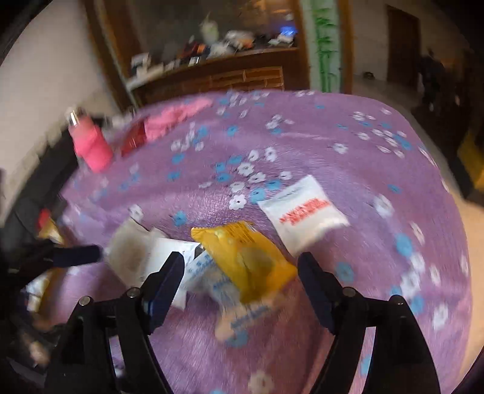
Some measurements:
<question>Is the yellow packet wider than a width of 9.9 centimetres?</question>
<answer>no</answer>
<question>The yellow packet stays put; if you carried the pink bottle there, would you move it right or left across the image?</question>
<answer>right</answer>
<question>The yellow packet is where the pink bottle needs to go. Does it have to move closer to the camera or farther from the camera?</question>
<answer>closer</answer>
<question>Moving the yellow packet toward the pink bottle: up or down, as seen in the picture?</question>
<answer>up</answer>
